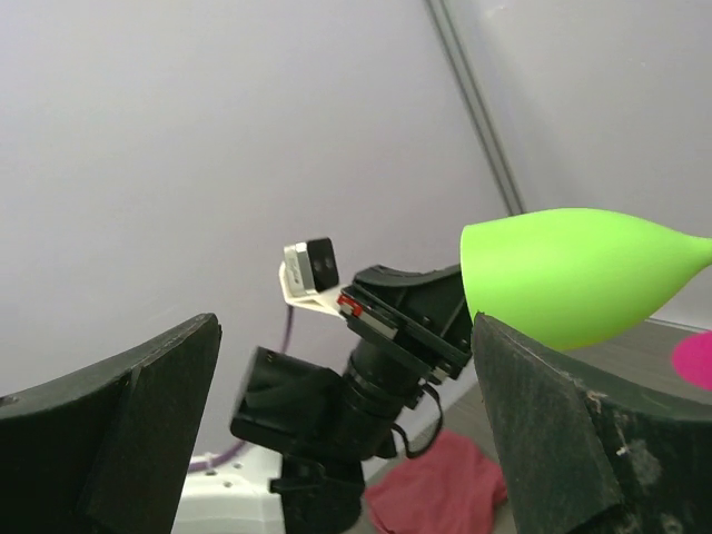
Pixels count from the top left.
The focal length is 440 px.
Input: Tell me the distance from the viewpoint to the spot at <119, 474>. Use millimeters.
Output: ~87 mm
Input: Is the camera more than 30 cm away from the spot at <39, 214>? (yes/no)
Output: yes
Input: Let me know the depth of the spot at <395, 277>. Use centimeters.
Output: ~32.2 cm
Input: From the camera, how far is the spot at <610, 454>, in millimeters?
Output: ~71 mm
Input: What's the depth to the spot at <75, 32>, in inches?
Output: ~22.9 in
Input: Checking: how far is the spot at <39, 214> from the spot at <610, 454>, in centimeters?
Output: ~70.9 cm
